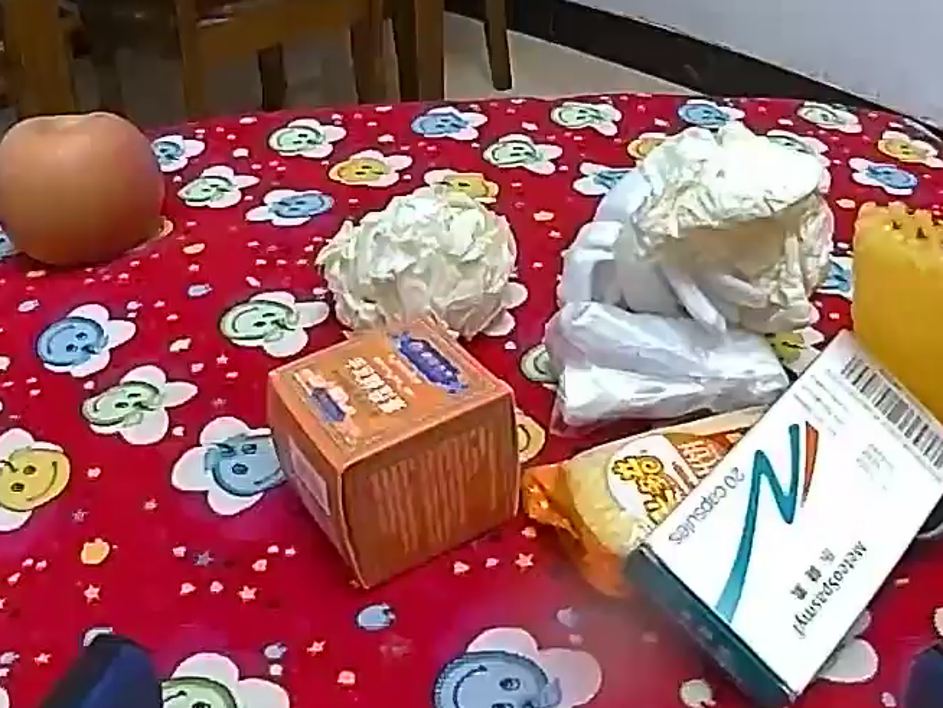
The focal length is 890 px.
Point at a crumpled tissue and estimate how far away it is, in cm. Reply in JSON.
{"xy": [418, 263], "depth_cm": 26.6}
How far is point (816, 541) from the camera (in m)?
0.197
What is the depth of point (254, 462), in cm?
25.4
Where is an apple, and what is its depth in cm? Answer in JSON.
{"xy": [80, 183], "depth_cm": 31.8}
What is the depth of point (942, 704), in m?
0.091
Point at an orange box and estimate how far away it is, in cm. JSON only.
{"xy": [397, 450], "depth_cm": 20.1}
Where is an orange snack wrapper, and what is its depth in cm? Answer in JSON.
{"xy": [625, 493], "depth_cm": 22.2}
